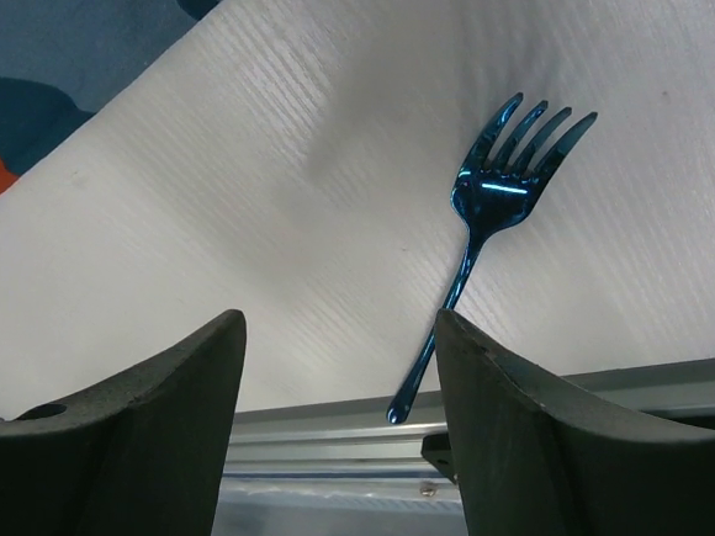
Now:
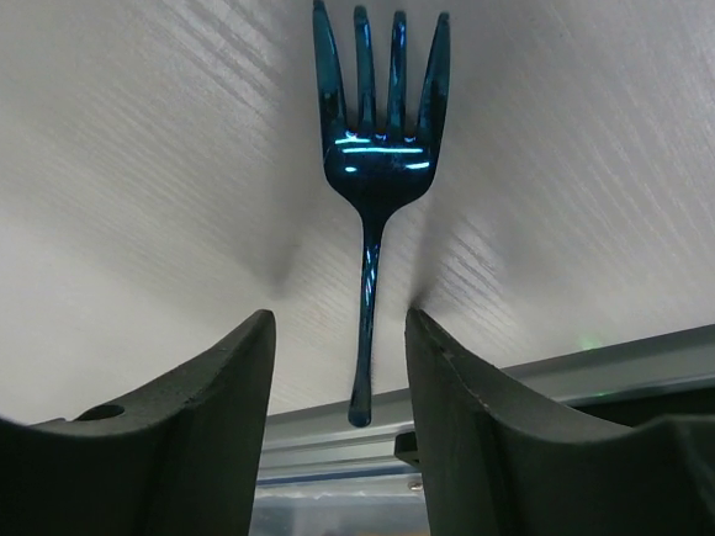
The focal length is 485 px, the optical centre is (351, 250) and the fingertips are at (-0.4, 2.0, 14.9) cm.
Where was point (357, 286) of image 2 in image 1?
[442, 291]
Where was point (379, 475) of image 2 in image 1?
[393, 477]
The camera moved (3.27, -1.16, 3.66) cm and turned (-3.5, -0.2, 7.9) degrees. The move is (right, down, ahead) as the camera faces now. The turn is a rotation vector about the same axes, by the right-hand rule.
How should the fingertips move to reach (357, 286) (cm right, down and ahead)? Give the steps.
Match in image 1: (442, 291)
Lens distortion: small
Without the rotation = (442, 291) rotated by (3.5, 0.2, -7.9) degrees = (446, 248)
Shift in x = 446 - 357 = 89 px
Pixels from centre = 446 - 351 = 95 px
Depth = (focal length * move right - pixels from centre * move ahead) / shift = (485 * 3.27 - 95 * 3.66) / 89 = (1585.95 - 347.7) / 89 = 1238.25 / 89 = 13.9 cm
Right of the camera = (x - centre x) * depth / focal length = (357 - 351) * 13.9 / 485 = 0.2 cm
Down from the camera = (y - centre y) * depth / focal length = (286 - 250) * 13.9 / 485 = 1.0 cm
From the fingertips = (right, down, depth) - fingertips = (0.2, 1.0, 13.9) - (-0.4, 2.0, 14.9) = (0.6, -1.0, -1.0) cm
Is that point where the fingertips would close? maybe
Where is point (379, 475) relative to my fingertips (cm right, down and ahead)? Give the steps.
Match in image 1: (393, 477)
Lens distortion: small
Without the rotation = (393, 477) rotated by (3.5, 0.2, -7.9) degrees = (422, 434)
Shift in x = 422 - 379 = 43 px
Pixels from centre = 422 - 351 = 71 px
Depth = (focal length * move right - pixels from centre * move ahead) / shift = (485 * 3.27 - 71 * 3.66) / 43 = (1585.95 - 259.86) / 43 = 1326.09 / 43 = 30.8 cm
Right of the camera = (x - centre x) * depth / focal length = (379 - 351) * 30.8 / 485 = 1.8 cm
Down from the camera = (y - centre y) * depth / focal length = (475 - 250) * 30.8 / 485 = 14.3 cm
From the fingertips = (right, down, depth) - fingertips = (1.8, 14.3, 30.8) - (-0.4, 2.0, 14.9) = (2.2, 12.3, 15.9) cm
Is that point where the fingertips would close? no
